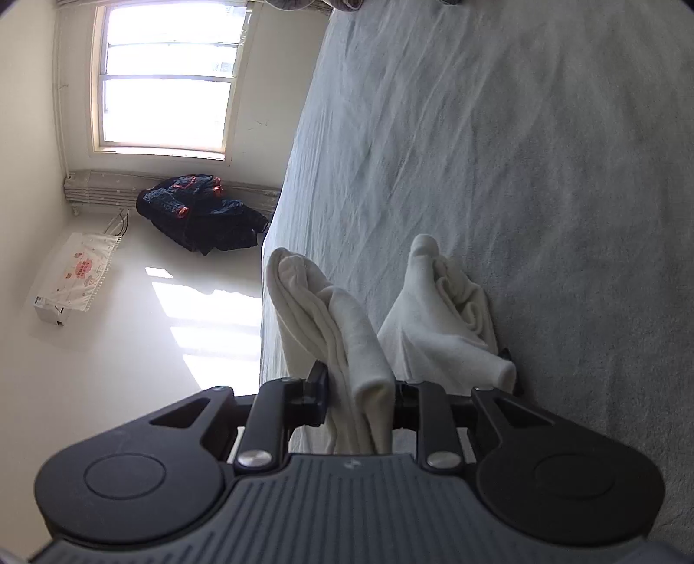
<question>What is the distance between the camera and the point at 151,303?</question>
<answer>7.0 feet.</answer>
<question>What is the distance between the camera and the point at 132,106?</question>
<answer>6.3 feet.</answer>
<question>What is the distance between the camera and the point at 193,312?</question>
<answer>7.3 feet.</answer>
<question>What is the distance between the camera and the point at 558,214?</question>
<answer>0.3 feet.</answer>
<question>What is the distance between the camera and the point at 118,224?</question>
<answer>7.7 feet.</answer>
